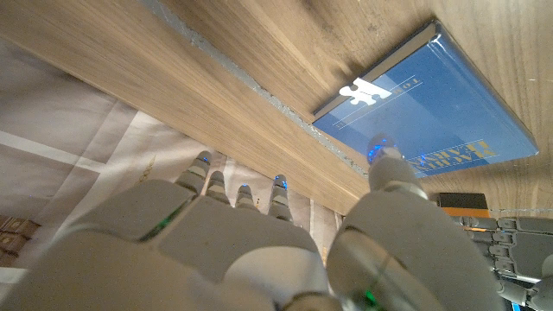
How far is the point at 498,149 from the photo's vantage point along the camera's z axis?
25.5 centimetres

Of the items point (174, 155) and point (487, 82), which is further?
point (174, 155)

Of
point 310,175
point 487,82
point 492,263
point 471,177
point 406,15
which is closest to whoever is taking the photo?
point 406,15

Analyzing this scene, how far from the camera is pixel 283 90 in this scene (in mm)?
271

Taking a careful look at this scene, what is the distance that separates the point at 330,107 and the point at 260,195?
0.357 m

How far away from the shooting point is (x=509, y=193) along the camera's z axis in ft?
1.275

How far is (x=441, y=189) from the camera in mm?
433

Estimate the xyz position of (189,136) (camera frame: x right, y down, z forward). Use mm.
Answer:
(-213, -55, 457)

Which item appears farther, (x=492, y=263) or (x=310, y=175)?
(x=310, y=175)

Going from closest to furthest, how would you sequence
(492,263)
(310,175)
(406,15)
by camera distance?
(406,15) → (492,263) → (310,175)

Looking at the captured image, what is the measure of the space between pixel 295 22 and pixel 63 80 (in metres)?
0.424

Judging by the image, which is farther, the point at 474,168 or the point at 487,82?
the point at 474,168

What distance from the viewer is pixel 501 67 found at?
0.188m

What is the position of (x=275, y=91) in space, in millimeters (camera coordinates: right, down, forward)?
(-7, -94, 275)

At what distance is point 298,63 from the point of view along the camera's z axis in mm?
228

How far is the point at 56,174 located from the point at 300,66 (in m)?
0.422

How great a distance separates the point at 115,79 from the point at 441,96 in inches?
18.35

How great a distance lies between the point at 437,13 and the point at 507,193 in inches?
17.15

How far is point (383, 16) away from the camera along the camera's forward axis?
17.1 centimetres

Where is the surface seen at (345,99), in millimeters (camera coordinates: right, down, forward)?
(80, -70, 235)

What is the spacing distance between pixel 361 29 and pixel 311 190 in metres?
0.474

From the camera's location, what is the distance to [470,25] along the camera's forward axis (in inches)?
6.47

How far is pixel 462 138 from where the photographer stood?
9.84 inches
